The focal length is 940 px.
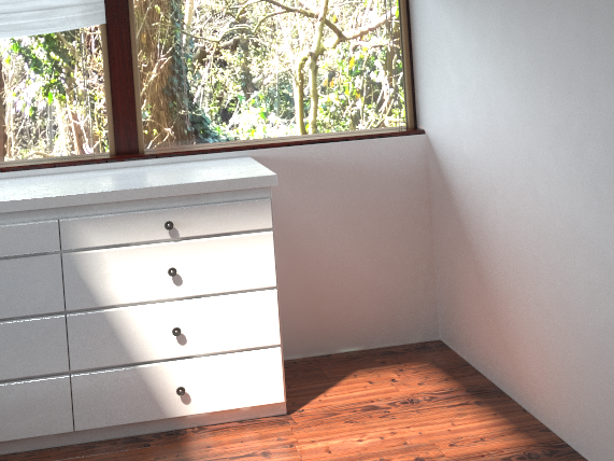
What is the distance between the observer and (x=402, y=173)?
163 inches

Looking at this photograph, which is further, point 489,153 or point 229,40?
point 229,40

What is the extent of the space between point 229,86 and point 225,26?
0.86ft

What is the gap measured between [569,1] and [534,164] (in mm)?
599

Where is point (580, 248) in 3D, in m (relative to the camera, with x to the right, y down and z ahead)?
(0.83, 0.05, 2.97)

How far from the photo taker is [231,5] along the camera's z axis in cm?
395

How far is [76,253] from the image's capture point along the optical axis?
10.8 ft

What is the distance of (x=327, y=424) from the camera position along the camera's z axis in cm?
350

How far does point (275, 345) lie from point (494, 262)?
2.85 ft

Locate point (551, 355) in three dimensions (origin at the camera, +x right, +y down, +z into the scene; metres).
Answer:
(0.80, 0.40, 3.28)

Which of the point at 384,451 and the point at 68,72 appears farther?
the point at 68,72

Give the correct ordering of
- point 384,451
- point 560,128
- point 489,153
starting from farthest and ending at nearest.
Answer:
1. point 489,153
2. point 384,451
3. point 560,128

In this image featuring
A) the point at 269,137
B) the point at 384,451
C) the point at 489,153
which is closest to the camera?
the point at 384,451

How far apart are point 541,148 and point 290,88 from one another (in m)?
1.32

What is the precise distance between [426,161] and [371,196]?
0.29m

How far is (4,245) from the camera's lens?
3.22 metres

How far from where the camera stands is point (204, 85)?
157 inches

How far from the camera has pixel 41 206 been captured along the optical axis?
10.6 ft

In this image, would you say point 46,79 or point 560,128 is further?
point 46,79

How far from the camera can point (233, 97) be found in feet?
13.2

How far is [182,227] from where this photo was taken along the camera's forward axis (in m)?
3.35

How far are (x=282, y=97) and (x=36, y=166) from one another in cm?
108

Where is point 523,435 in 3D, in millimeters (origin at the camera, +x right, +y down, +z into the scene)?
(712, 661, 3334)
